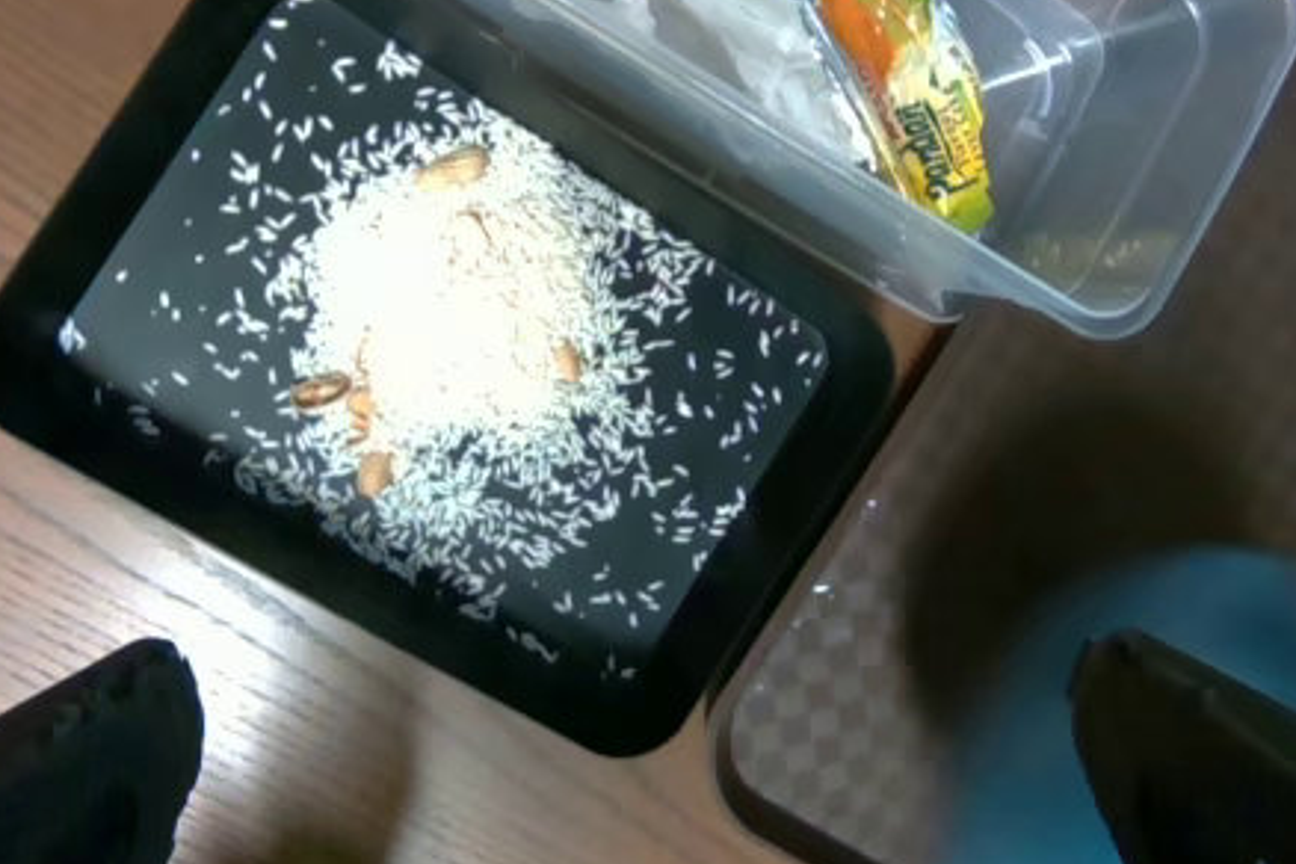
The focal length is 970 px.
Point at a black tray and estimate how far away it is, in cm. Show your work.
Position in the image: (99, 421)
Opposite edges: (104, 137), (792, 572)
Span in the image = sqrt((792 - 104)**2 + (572 - 137)**2) = 814 px
True span ~ 29.7 cm
Distance = focal length * true span / span in the image = 970 * 29.7 / 814 = 35.4 cm
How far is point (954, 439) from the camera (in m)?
0.40
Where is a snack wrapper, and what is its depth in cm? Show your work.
Position in the image: (880, 19)
Opposite edges: (848, 93), (964, 50)
Span in the image = sqrt((964 - 848)**2 + (93 - 50)**2) = 124 px
True span ~ 4.6 cm
Distance = focal length * true span / span in the image = 970 * 4.6 / 124 = 36.0 cm
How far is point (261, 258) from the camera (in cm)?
34.3
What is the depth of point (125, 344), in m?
0.34
